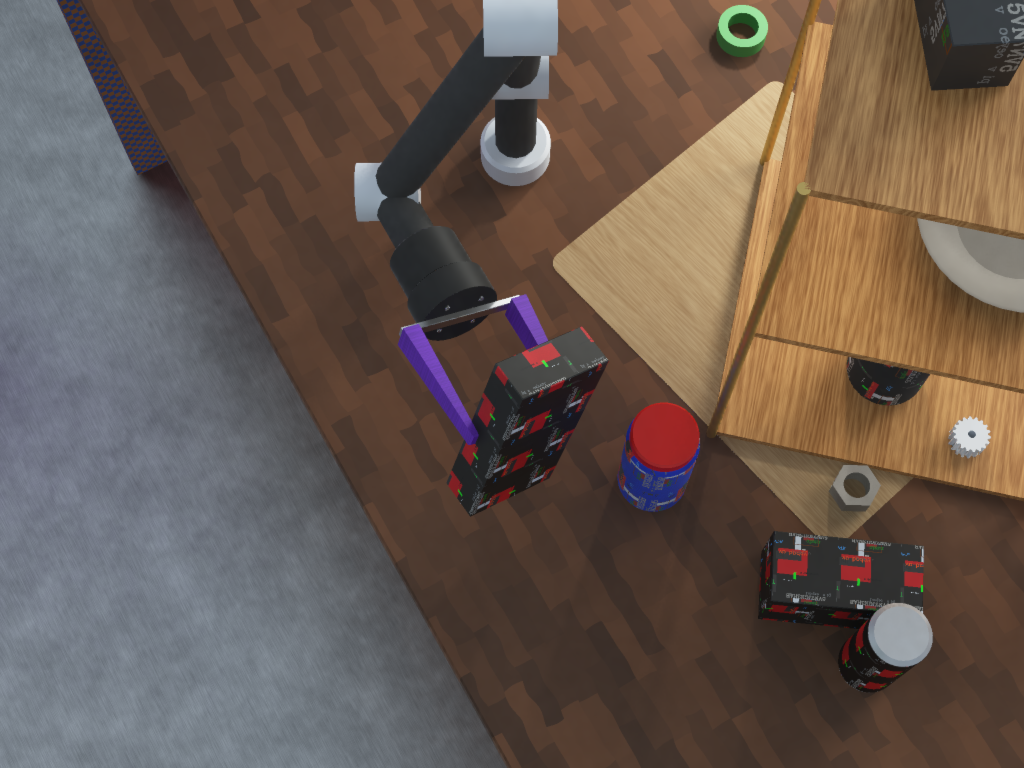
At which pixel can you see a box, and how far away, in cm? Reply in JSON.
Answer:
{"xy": [836, 578], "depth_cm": 137.7}

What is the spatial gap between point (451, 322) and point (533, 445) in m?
0.137

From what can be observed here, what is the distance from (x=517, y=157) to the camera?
156.4 cm

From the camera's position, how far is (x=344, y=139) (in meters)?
1.611

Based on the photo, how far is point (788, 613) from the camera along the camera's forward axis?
140.7 cm

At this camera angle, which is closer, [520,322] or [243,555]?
[520,322]

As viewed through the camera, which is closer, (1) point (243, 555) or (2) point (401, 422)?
(2) point (401, 422)

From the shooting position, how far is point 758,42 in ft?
5.352

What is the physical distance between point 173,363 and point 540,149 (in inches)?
33.36

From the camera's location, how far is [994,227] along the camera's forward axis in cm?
102.7

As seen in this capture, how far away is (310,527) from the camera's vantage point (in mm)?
2138

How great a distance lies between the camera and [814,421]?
149.7 centimetres

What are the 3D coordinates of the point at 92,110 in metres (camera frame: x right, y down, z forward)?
(-0.624, -0.407, 2.361)

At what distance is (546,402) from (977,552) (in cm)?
46.2

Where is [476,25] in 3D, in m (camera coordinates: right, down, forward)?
(-0.037, -0.375, 1.659)

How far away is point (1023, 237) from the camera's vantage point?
1.030m

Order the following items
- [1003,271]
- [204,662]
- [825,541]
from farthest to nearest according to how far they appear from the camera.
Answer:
[204,662] → [825,541] → [1003,271]

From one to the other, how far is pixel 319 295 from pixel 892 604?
24.33 inches
